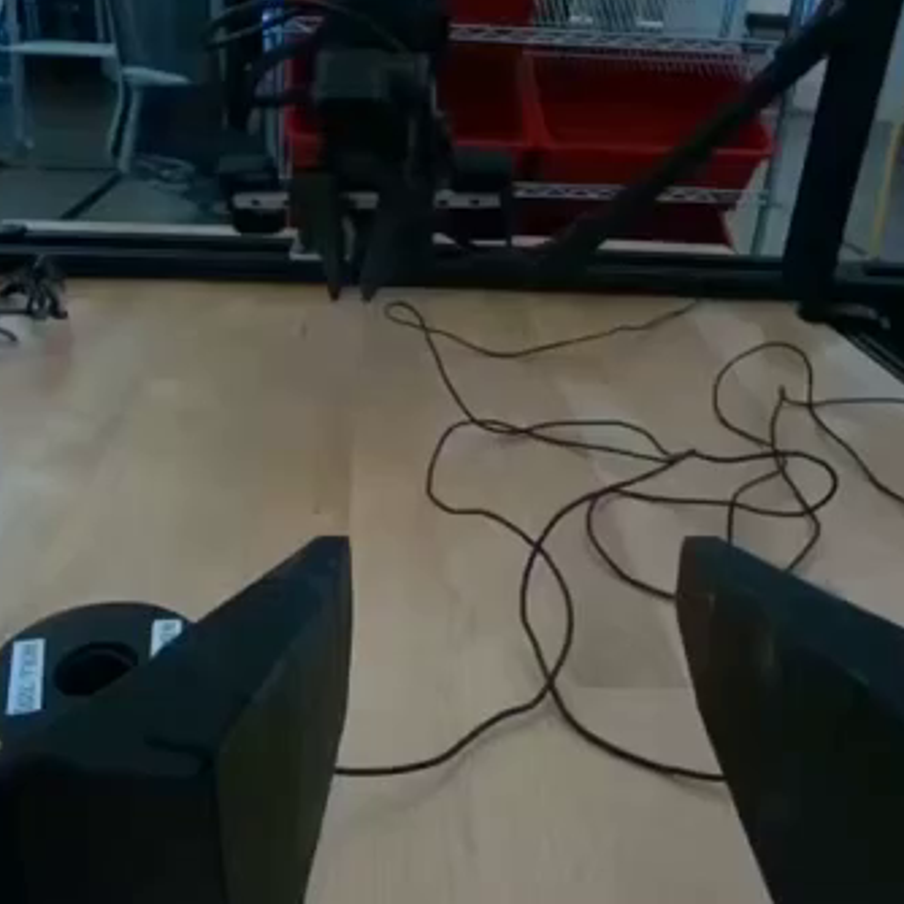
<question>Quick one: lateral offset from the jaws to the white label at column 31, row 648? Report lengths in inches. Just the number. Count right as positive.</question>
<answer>-6</answer>
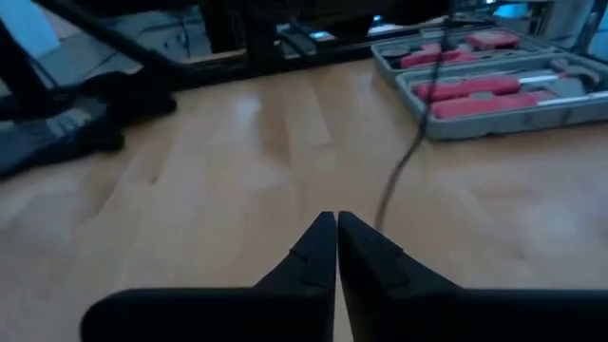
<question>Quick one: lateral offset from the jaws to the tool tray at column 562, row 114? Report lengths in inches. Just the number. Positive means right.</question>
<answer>+8</answer>
